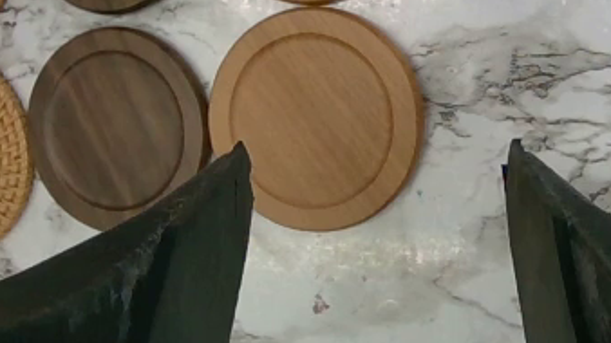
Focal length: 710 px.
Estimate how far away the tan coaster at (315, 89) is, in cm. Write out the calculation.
Real span ≈ 8.7 cm
Edges: (258, 26), (381, 206)
Apparent span = sqrt((381 - 258)^2 + (206 - 26)^2) = 218 px
Distance = focal length * real span / apparent span = 710 * 8.7 / 218 = 28.3 cm
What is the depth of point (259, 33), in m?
0.287
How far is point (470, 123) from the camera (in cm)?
27.4
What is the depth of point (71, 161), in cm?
31.2
